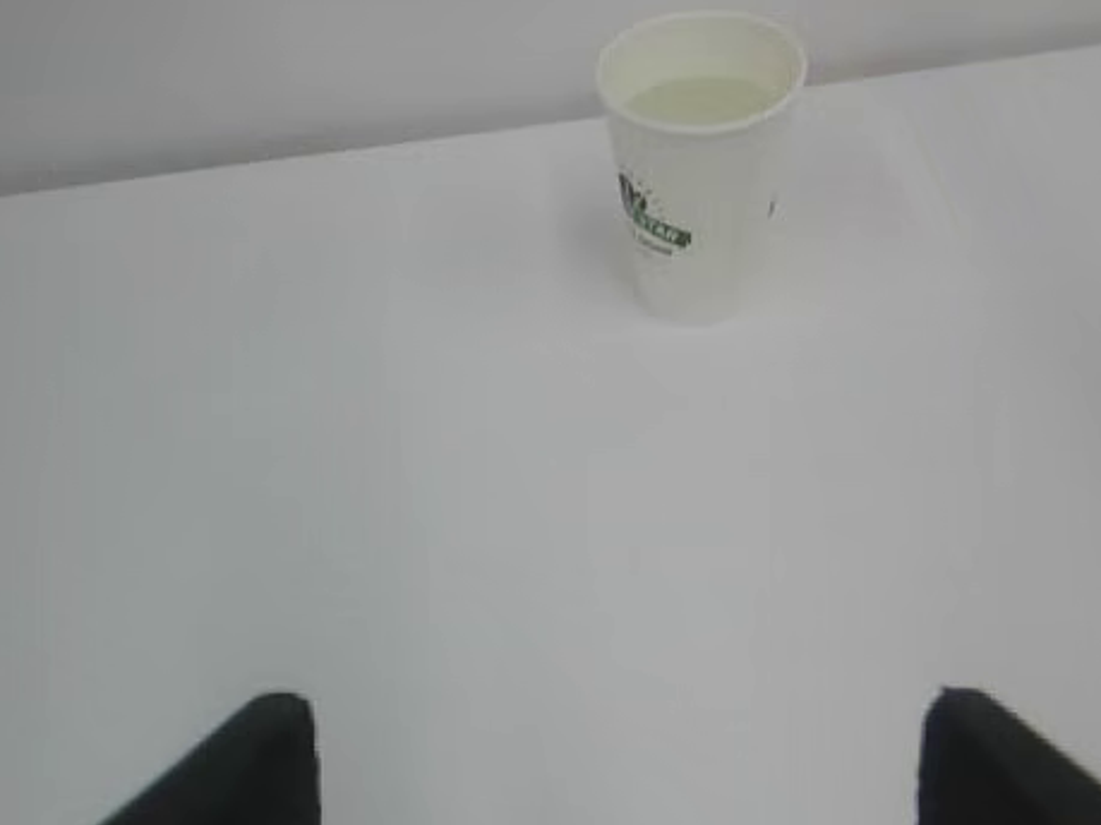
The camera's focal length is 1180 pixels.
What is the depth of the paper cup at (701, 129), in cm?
51.2
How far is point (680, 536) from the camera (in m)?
0.476
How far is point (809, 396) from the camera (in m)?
0.521
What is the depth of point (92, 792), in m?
0.419
